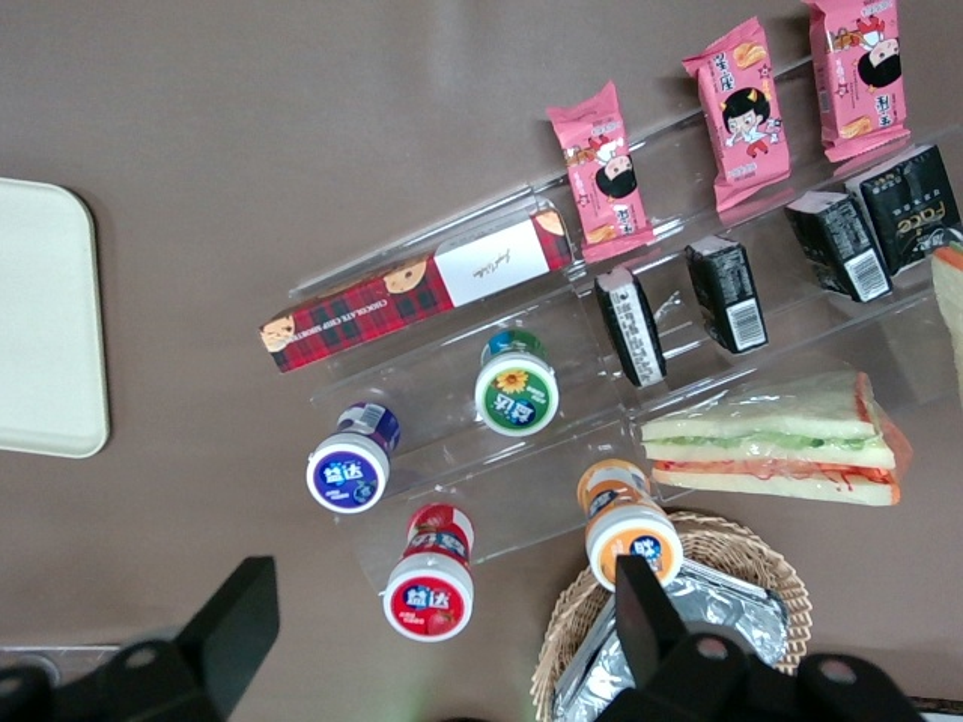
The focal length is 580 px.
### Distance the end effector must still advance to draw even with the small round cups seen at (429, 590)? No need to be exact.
Roughly 183 millimetres ahead of the tips.

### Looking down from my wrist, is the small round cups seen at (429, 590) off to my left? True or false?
True

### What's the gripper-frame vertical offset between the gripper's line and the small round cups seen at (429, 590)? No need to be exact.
That's 110 millimetres down, gripper frame.

